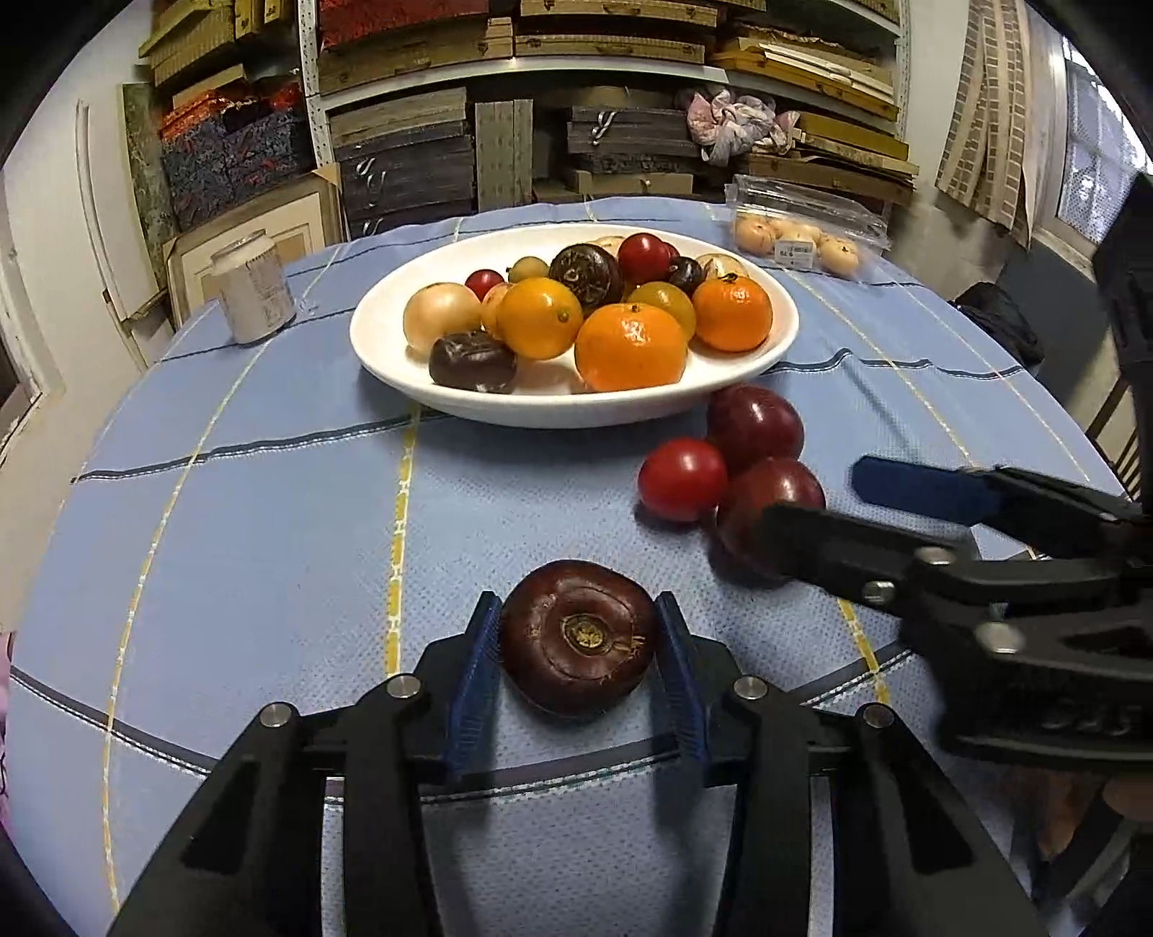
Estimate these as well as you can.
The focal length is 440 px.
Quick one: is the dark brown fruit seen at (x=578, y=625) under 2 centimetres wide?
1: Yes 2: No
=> 2
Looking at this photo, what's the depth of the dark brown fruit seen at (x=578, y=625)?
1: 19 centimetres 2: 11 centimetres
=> 2
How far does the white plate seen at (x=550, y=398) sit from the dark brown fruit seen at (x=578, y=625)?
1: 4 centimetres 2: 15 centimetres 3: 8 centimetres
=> 3
